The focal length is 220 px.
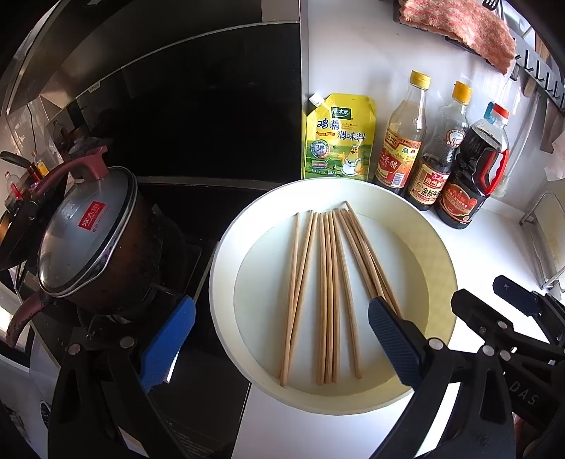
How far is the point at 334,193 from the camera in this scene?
1.003 ft

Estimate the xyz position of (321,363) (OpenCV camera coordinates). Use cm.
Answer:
(4.2, 13.6, 20.1)

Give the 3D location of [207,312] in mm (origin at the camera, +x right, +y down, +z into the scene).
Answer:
(-100, 101, 263)

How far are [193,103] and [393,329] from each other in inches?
15.05

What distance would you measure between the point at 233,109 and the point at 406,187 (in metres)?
0.344

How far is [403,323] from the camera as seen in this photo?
0.075 meters

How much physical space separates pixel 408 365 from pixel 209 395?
0.240 m

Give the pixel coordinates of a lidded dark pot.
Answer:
(92, 240)

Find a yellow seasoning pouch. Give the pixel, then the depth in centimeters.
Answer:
(335,138), 35.0 centimeters

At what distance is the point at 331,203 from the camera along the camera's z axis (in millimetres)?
319

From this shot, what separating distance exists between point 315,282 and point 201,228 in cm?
21.0

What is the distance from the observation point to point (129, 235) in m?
0.180

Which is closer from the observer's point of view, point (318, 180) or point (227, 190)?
point (318, 180)

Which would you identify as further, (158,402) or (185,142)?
(185,142)

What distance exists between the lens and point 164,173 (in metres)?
0.432

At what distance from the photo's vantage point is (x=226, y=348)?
0.166 metres

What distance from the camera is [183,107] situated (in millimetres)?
291

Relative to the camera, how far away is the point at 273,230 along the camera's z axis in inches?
12.19

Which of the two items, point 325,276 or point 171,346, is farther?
point 325,276

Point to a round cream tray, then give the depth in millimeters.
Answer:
(441, 268), 222 millimeters
